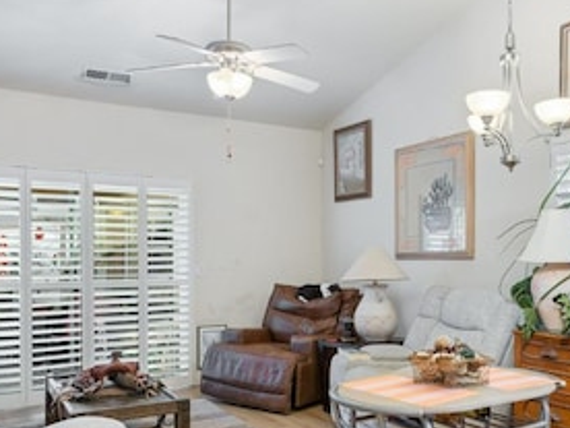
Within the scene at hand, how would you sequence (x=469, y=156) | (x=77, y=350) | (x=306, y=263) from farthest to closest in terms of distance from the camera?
(x=306, y=263) → (x=77, y=350) → (x=469, y=156)

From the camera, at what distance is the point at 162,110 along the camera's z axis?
6211 millimetres

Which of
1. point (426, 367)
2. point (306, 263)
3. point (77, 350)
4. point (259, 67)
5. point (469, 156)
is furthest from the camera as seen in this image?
point (306, 263)

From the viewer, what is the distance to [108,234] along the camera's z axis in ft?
19.2

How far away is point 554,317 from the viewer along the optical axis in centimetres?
322

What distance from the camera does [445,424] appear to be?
320 cm

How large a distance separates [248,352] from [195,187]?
5.99 ft

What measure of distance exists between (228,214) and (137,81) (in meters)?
1.51

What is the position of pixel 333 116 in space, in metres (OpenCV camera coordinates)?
(0.53, -0.98, 6.57)

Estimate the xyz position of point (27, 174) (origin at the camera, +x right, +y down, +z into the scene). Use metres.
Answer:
(-2.11, -0.30, 5.61)

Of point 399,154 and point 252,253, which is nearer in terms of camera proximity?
point 399,154

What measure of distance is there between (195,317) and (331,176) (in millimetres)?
2017

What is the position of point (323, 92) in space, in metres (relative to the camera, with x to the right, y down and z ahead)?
(0.38, -1.12, 5.98)

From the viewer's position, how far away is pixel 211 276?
6.28m

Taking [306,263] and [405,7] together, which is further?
[306,263]

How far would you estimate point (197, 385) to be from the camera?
6061 millimetres

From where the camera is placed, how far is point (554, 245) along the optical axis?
3.20m

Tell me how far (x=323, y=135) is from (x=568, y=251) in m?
3.96

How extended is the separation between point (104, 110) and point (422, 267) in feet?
10.4

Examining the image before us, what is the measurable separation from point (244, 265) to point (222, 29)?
2.47 m

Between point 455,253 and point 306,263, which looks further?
point 306,263

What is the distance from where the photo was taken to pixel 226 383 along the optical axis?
5309mm

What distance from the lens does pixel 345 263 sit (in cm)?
639
